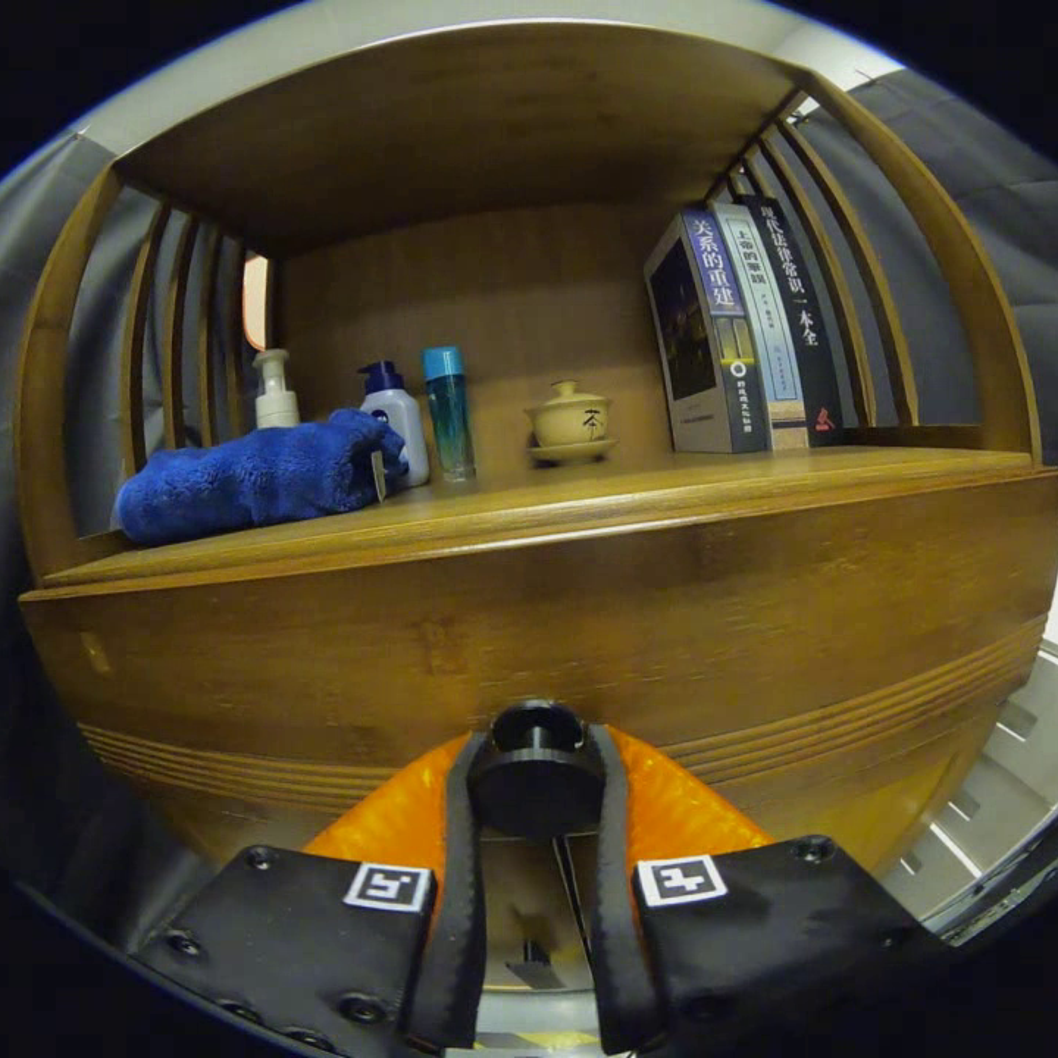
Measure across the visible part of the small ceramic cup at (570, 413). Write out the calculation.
Physical size ≈ 7.5 cm
Opposite edges: (526, 413), (607, 413)
Size in pixels = 607 − 526 = 81 px
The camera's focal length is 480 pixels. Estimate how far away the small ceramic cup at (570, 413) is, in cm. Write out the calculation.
Depth = focal length × physical size / size in pixels = 480 × 7.5 / 81 = 44.4 cm
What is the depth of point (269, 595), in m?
0.148
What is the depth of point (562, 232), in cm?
44.5
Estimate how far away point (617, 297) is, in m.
0.469
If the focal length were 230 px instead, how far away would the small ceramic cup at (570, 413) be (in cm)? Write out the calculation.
Depth = focal length × physical size / size in pixels = 230 × 7.5 / 81 = 21.3 cm
